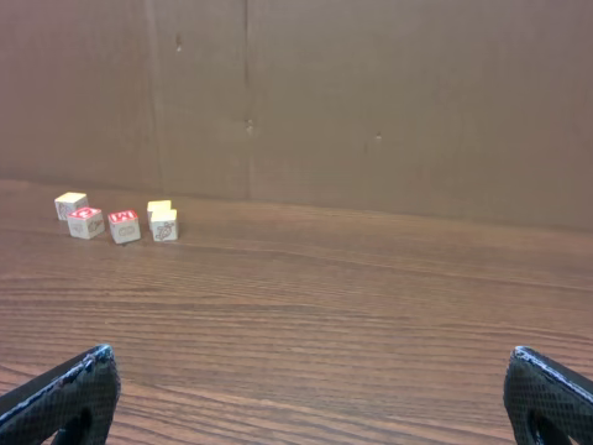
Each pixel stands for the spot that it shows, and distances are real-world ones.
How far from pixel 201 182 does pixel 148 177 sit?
91mm

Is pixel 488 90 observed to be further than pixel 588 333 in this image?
Yes

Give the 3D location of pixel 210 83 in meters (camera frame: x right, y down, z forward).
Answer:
(-0.123, -0.200, 0.578)

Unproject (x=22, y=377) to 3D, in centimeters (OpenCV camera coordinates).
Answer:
(-21.4, 12.2, 31.8)

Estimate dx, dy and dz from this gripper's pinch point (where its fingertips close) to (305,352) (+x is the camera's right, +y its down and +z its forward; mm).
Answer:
(5, 79, 255)

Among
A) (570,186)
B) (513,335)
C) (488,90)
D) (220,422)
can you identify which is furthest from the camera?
(570,186)

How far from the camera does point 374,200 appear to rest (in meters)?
0.614

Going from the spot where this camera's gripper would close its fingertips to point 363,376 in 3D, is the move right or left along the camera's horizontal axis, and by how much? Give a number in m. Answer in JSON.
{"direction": "right", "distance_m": 0.053}

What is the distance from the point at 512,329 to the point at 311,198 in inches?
13.38

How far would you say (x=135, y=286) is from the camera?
0.430m

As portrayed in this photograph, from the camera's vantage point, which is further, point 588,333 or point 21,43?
point 21,43

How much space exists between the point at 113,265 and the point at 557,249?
570 millimetres

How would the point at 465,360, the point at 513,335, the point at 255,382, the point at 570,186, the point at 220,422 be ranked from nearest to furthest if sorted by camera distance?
the point at 220,422
the point at 255,382
the point at 465,360
the point at 513,335
the point at 570,186

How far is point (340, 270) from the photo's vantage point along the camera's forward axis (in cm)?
46.9

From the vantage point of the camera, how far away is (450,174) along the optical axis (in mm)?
576

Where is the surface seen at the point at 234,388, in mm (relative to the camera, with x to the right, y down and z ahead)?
(-48, 130, 314)

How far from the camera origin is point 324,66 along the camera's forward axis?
0.541m

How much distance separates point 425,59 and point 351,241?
0.843ft

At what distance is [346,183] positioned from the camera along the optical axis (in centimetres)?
60.9

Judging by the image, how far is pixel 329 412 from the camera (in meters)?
0.296

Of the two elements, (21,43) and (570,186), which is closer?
(570,186)

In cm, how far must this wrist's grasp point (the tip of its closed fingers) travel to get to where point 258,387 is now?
24.3

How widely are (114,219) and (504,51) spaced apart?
53.5 cm

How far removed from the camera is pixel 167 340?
360mm

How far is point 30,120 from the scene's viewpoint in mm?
660

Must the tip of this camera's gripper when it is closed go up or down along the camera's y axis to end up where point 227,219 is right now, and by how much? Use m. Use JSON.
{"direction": "up", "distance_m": 0.039}

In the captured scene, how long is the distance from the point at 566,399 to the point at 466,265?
444 millimetres
